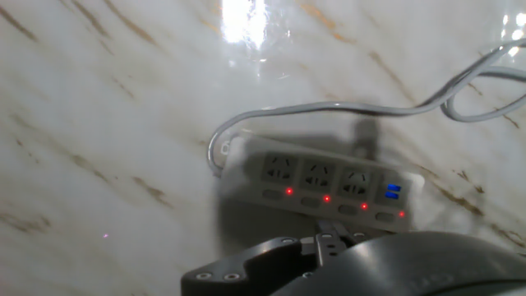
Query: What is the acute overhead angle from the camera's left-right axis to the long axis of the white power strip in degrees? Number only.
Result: 12
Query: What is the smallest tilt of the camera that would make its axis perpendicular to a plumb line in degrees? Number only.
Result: 79
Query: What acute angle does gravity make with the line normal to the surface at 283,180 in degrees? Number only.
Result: 1
